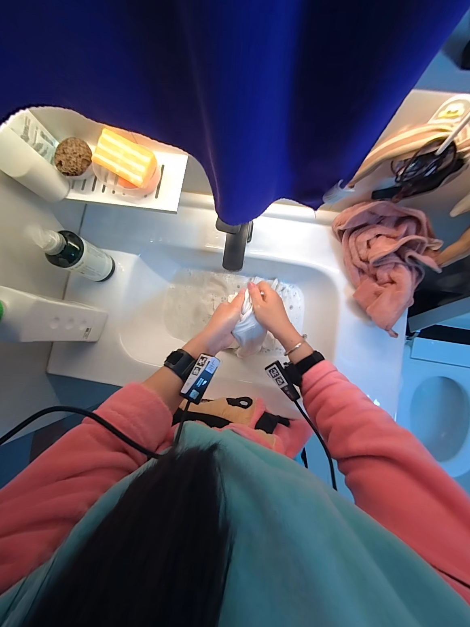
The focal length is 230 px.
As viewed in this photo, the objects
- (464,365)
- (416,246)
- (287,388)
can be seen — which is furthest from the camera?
(464,365)

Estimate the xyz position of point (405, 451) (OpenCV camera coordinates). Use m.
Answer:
(0.199, 0.161, 0.273)

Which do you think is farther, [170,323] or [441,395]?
[441,395]

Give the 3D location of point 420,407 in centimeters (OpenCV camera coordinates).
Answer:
(83.5, 42.4, 105.4)

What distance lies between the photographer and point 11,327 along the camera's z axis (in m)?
0.350

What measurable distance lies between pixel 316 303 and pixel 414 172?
1.034ft

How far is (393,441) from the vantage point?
291mm

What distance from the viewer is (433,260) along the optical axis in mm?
473

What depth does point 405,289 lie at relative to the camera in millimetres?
465

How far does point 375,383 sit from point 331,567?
44.7cm

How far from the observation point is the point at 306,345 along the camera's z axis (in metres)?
0.411

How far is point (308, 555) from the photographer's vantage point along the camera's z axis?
0.522 feet

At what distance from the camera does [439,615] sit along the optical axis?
0.446 ft

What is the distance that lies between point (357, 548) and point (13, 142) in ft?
2.181

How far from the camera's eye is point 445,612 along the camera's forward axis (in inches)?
5.38

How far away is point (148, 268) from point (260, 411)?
443 mm

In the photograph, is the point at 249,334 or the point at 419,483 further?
the point at 249,334

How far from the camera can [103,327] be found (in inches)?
21.49

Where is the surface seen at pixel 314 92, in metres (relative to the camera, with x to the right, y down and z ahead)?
(0.057, -0.157, 0.167)

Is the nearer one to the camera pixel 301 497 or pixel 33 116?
pixel 301 497

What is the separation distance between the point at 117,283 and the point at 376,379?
2.123 feet

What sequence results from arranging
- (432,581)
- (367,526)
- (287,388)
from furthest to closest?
(287,388)
(367,526)
(432,581)

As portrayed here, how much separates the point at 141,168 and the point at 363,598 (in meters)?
0.558
